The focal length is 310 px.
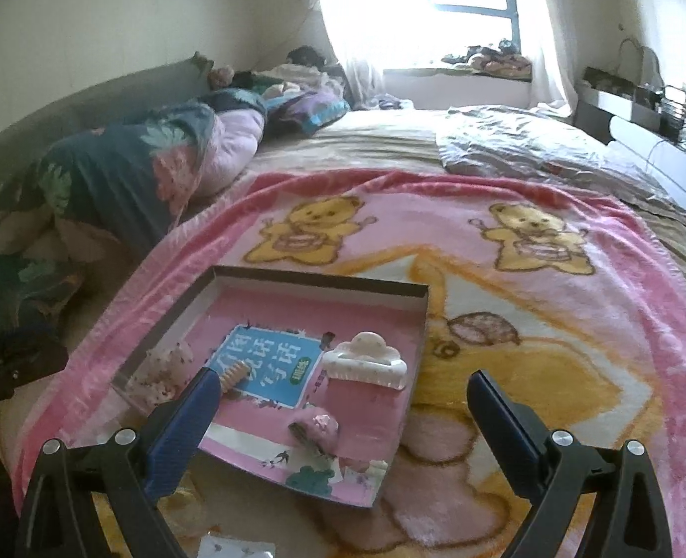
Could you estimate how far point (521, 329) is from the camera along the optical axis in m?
0.290

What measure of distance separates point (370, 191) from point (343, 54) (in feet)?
7.407

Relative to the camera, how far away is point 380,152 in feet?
2.765

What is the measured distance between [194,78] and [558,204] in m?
2.053

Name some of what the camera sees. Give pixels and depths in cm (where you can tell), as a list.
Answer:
- sheer speckled scrunchie [162, 370]: 27.8 cm
- small pink clip [320, 426]: 21.1 cm
- tan spiral hair tie [236, 373]
- shallow pink box [317, 277]: 36.1 cm

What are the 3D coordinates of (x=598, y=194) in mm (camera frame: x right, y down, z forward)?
(576, -197, 493)

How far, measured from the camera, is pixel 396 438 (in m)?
0.201

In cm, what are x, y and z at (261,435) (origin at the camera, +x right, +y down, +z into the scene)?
(-7.2, 13.8, 24.0)

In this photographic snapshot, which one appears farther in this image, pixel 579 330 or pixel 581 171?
pixel 581 171

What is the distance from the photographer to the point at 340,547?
158 mm

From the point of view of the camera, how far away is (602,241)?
37.5cm

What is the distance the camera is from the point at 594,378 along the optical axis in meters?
0.217

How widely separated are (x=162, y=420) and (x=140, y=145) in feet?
1.942

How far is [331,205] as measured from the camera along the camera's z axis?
565 mm

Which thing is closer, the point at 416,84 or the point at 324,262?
the point at 324,262

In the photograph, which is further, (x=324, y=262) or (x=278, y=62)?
(x=278, y=62)

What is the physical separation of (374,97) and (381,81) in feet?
0.661

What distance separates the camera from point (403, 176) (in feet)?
1.989
